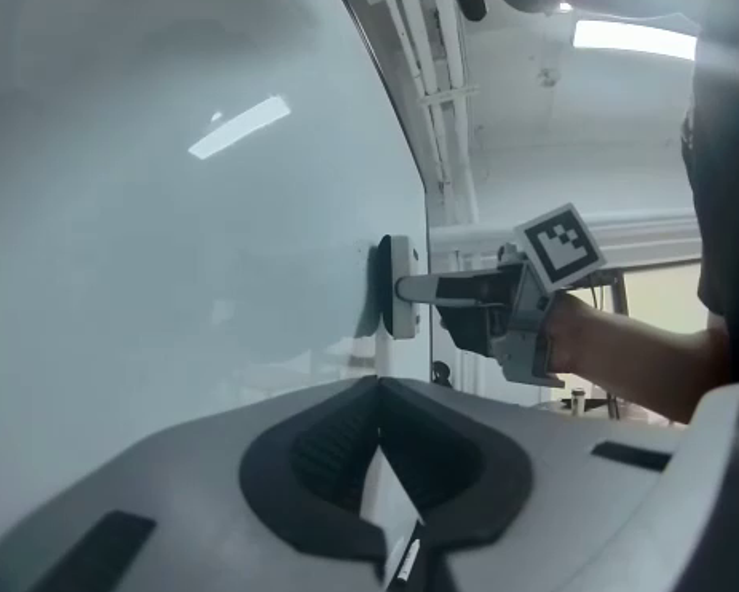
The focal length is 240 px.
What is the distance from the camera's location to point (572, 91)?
4.277 feet

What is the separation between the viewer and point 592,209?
1701 mm

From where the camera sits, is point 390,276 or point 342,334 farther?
point 390,276

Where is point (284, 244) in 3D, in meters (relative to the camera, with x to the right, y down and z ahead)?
(-0.052, -0.031, 0.142)

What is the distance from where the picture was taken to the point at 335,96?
0.632 feet

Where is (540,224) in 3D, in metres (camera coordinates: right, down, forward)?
(0.152, -0.060, 0.179)

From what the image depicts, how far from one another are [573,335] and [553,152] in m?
2.837

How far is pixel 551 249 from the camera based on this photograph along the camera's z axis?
0.567 feet

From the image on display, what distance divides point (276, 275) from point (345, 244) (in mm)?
92

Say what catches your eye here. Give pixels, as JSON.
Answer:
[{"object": "whiteboard", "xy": [107, 219]}]

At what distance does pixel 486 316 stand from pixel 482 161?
2.496 meters

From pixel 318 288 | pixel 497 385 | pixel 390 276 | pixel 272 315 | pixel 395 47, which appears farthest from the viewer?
pixel 497 385

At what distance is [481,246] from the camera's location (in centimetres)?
181.0

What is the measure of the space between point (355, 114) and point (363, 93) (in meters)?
0.063

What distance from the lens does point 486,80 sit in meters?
1.457

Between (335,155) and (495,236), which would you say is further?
(495,236)

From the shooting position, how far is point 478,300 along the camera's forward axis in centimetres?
20.9

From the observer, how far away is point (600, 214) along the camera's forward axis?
1.319 m
